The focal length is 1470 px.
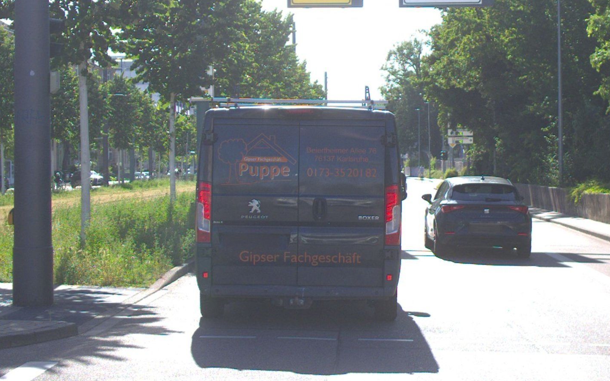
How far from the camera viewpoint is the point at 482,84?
74207 mm

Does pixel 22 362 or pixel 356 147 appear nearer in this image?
pixel 22 362

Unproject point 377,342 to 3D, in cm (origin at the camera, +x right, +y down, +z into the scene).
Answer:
(66, 136, 1325)

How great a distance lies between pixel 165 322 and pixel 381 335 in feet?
7.47

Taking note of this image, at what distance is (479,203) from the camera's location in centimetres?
2537

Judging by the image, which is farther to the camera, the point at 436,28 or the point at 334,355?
the point at 436,28

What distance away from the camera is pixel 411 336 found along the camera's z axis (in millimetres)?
13797

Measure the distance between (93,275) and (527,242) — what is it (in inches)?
353

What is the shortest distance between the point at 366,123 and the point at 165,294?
203 inches

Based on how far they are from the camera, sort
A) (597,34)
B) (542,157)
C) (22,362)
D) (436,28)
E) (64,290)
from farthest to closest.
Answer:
(436,28) → (542,157) → (597,34) → (64,290) → (22,362)

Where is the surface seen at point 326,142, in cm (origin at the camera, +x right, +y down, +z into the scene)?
(20, -45, 1384)

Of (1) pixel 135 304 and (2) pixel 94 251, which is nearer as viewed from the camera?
(1) pixel 135 304

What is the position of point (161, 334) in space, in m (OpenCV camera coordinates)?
(-1.35, 1.34, 13.84)

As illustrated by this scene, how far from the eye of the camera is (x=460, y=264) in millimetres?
24034

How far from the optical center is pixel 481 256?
2675 cm

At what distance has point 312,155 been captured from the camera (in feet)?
45.4

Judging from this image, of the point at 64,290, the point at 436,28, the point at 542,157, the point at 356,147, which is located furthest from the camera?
the point at 436,28

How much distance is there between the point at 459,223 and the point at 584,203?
2039 cm

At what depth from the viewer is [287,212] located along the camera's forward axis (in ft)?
45.3

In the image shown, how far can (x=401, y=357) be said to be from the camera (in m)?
12.2

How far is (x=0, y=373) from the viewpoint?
1096 centimetres

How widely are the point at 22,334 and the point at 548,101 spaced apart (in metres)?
54.9

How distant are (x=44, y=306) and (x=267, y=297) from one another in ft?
10.6
